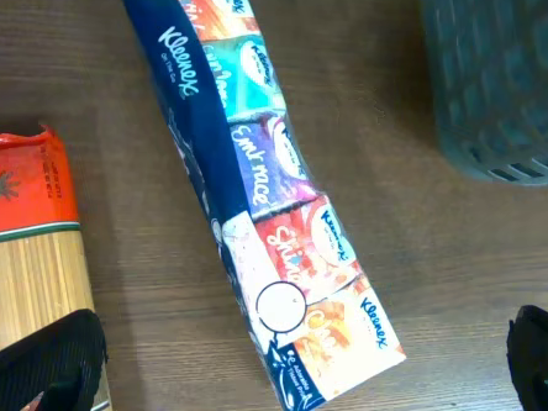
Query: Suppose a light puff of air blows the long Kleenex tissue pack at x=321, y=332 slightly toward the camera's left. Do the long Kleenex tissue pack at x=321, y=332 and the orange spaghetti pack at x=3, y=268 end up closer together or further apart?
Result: Closer together
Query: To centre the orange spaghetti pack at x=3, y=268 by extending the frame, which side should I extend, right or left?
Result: Left
